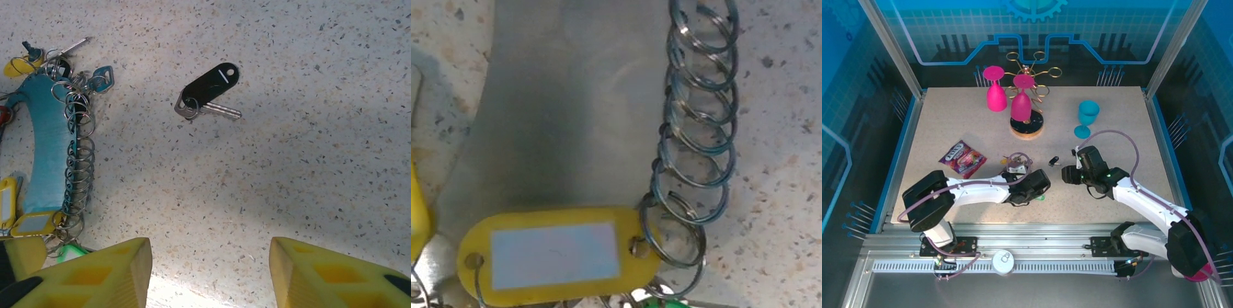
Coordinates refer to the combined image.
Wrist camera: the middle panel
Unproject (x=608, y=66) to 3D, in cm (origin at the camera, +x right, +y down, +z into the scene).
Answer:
(-0.2, -2.3, 11.3)

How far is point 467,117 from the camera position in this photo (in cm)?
10.6

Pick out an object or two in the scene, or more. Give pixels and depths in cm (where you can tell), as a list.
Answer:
- yellow-tagged key [559,258]: 10.2 cm
- keyring [674,125]

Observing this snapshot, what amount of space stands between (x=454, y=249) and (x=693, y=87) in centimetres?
7.6

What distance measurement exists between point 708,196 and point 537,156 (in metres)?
0.050

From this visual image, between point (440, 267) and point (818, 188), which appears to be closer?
point (440, 267)

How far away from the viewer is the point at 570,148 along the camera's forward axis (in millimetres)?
112

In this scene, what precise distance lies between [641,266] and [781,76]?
71 mm

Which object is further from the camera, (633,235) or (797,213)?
(797,213)

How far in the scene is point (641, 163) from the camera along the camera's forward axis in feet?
0.386

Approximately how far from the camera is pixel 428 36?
0.339 ft

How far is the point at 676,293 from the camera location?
12.0cm

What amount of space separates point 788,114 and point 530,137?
76 mm

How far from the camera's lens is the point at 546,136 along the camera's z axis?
0.110 m

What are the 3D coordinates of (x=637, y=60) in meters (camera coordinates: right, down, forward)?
(0.006, -0.025, 0.115)

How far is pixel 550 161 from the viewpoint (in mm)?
111

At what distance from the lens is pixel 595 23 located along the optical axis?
0.111 m
